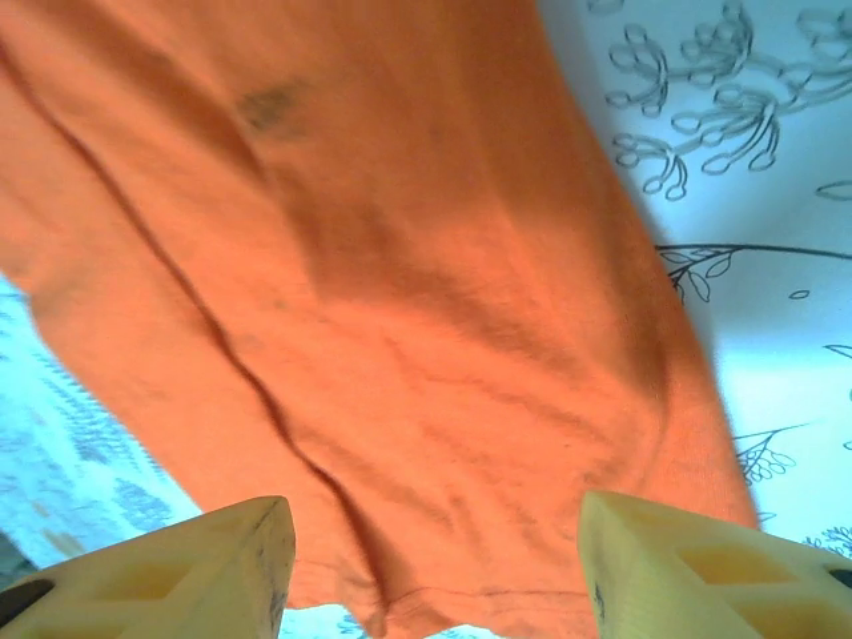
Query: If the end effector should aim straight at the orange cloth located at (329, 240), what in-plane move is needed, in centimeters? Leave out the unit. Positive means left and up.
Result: (+2.6, +3.5)
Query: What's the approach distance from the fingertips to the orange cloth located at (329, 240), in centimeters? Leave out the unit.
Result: 5.6
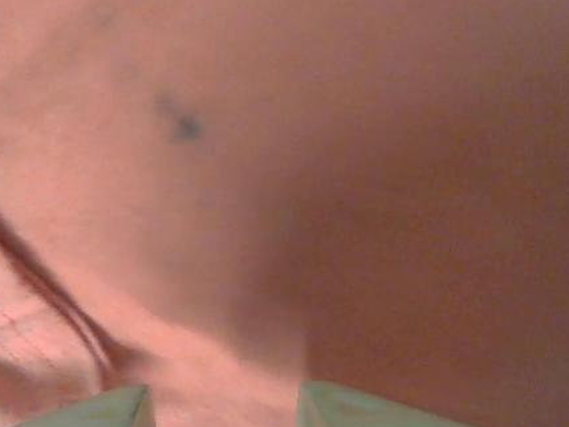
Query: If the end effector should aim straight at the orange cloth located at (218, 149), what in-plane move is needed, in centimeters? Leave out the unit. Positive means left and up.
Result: (+0.1, +4.1)
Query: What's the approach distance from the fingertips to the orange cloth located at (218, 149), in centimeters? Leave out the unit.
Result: 2.3
